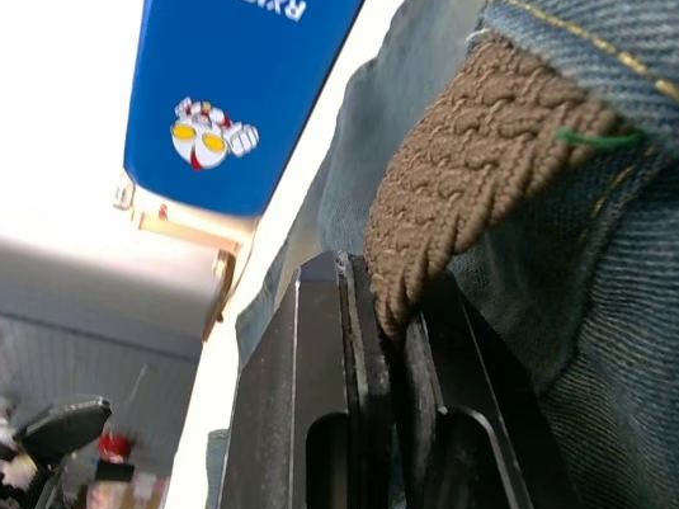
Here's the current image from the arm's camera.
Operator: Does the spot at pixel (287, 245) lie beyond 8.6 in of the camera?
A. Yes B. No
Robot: A. Yes
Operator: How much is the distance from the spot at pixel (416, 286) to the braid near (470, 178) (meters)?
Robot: 0.015 m
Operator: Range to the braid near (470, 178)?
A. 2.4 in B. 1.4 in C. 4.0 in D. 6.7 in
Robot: A. 2.4 in
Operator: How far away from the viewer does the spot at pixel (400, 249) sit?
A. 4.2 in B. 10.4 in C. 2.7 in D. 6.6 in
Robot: C. 2.7 in
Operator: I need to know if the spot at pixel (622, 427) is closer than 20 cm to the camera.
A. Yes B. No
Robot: A. Yes
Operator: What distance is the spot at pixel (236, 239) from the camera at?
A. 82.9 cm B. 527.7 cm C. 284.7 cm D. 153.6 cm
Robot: A. 82.9 cm
